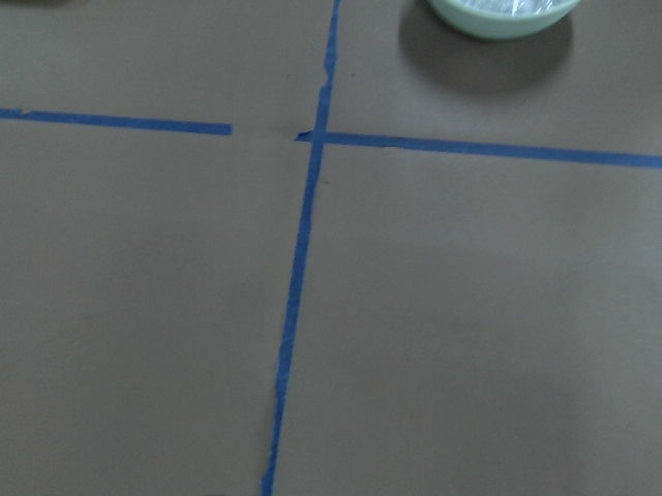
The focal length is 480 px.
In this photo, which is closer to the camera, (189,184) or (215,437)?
(215,437)

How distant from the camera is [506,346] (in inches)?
12.93

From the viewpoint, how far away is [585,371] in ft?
1.048

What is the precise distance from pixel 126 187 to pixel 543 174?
0.324 meters

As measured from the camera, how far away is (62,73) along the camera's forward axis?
42.0cm

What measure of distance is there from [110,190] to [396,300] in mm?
246

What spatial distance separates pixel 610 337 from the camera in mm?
323

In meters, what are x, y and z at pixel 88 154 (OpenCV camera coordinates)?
(-0.203, -0.077, 0.398)

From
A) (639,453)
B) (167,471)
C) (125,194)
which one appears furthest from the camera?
(125,194)

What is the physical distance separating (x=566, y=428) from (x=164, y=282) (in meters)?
0.300

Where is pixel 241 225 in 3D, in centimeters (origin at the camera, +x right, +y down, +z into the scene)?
(-7.0, -1.6, 36.9)

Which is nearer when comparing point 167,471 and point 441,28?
point 167,471

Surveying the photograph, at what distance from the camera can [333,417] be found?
0.330 meters

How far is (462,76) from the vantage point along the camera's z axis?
379 mm

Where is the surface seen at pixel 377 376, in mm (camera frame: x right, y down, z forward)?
(31, 91, 333)

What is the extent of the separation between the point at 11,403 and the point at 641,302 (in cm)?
45.9

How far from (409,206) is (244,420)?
195 mm

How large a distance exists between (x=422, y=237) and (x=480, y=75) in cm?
14.0

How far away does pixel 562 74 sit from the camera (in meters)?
0.370

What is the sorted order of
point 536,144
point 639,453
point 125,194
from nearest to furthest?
point 639,453 → point 536,144 → point 125,194

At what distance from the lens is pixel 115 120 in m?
0.403

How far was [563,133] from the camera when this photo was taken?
14.14 inches

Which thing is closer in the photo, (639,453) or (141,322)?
(639,453)
